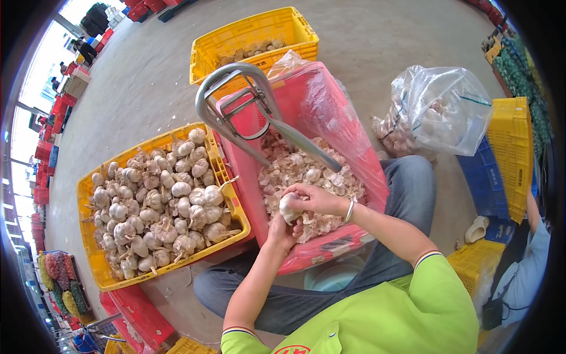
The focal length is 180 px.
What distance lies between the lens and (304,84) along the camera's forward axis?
591mm

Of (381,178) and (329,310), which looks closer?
(329,310)

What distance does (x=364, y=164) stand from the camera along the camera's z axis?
1.646ft

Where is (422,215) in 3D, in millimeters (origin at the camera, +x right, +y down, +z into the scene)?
(299, 76, 293)

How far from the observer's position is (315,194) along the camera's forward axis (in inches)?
14.71

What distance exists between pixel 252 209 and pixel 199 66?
2.444 feet

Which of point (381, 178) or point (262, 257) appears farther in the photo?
point (381, 178)

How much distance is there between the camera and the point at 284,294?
41.8 centimetres

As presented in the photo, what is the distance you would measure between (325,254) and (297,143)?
1.091 feet

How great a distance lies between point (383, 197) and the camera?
48.9 cm

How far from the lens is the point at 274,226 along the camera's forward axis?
1.247 feet

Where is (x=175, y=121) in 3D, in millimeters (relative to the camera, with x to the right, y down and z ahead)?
(-708, -393, 1025)

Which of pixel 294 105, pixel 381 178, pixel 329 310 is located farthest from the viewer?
pixel 294 105

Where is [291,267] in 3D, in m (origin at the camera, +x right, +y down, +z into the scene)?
(0.028, 0.250, 0.476)

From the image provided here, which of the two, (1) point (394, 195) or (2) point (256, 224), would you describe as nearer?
(1) point (394, 195)

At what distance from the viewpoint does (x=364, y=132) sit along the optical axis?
19.50 inches

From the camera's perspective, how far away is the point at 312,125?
0.634 meters

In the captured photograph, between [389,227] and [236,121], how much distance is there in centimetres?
57.9

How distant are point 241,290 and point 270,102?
40.1cm

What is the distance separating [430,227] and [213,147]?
2.084 feet

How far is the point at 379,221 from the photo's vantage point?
0.315 m

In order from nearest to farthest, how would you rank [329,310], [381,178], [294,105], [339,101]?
[329,310], [381,178], [339,101], [294,105]

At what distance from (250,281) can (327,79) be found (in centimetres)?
63.2
